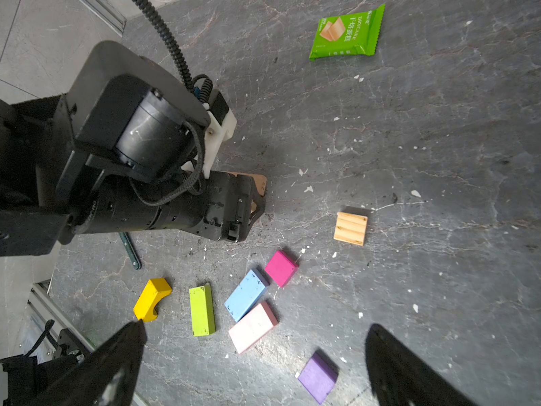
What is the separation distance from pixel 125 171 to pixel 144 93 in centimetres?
4.6

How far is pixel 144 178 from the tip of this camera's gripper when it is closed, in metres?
0.11

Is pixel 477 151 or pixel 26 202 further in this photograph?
pixel 477 151

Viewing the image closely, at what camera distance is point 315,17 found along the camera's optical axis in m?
0.33

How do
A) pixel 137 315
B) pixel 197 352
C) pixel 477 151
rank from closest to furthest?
pixel 477 151 → pixel 197 352 → pixel 137 315

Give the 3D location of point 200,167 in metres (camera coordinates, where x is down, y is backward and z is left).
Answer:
(-0.022, -0.149, 0.048)

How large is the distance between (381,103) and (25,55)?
771 millimetres

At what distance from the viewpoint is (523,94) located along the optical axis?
225mm

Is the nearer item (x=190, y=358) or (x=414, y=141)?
(x=414, y=141)

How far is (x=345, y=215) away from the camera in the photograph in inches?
10.04

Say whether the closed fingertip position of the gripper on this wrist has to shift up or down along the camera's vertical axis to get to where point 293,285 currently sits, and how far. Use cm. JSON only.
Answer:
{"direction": "down", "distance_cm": 4.4}

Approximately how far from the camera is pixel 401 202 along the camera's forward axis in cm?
24.8

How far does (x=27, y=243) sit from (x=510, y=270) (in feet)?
1.16

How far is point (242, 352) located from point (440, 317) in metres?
0.21

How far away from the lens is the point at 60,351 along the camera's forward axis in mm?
435

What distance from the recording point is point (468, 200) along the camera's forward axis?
8.90 inches

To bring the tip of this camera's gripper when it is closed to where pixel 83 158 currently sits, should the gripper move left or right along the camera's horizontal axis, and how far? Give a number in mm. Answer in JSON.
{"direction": "left", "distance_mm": 94}

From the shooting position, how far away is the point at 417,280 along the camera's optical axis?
231 mm

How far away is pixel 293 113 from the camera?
32.1 centimetres

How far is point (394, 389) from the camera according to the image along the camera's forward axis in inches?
3.17

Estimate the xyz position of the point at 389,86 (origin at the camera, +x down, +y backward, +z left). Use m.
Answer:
(-0.127, -0.275, -0.137)

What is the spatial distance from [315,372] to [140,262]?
0.34 meters

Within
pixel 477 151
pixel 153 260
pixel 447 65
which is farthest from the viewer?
pixel 153 260

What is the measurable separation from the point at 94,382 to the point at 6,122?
14.8cm

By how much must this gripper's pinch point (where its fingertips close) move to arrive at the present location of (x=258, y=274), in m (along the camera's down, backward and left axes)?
(0.035, -0.195, 0.009)

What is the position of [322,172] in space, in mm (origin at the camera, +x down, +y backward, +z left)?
(-35, -289, -64)

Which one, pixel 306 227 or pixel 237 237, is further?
pixel 306 227
